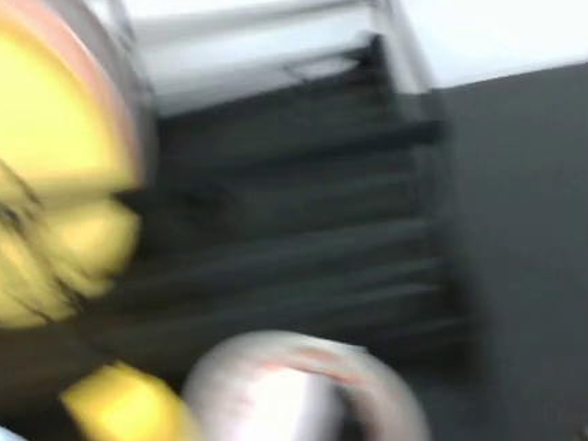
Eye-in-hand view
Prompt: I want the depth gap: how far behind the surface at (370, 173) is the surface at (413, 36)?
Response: Approximately 9.1 centimeters

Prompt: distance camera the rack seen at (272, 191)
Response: Approximately 57.9 centimeters

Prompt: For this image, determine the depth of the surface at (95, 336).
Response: Approximately 49.6 centimeters

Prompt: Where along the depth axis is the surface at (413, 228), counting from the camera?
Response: Approximately 52.0 centimeters

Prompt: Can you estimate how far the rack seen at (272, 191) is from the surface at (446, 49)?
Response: Approximately 20.3 centimeters

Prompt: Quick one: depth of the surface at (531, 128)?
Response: Approximately 59.3 centimeters

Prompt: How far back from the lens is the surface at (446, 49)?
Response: Approximately 67.5 centimeters

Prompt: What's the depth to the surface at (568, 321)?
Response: Approximately 43.9 centimeters

